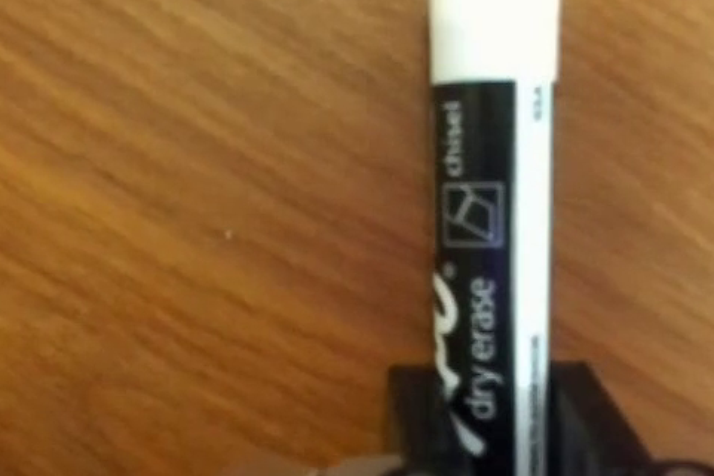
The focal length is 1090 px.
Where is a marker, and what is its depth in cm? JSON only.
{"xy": [490, 3], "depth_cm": 15.2}
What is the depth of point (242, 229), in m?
0.182
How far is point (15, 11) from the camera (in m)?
0.180
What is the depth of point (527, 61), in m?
0.153
